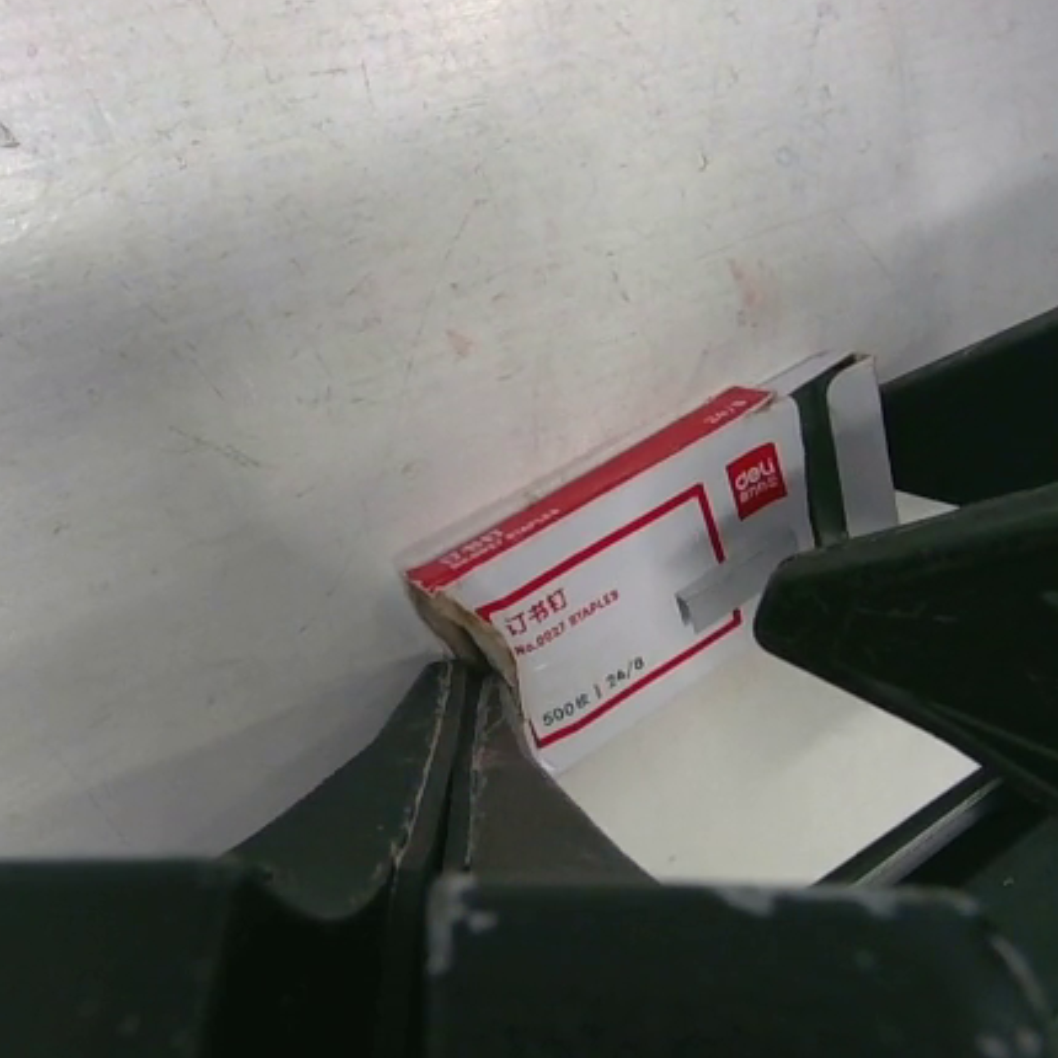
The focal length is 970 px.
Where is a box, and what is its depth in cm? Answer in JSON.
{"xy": [604, 584], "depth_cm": 14.7}
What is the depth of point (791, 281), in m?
0.165
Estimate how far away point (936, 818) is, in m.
0.225
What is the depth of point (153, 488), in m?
0.125
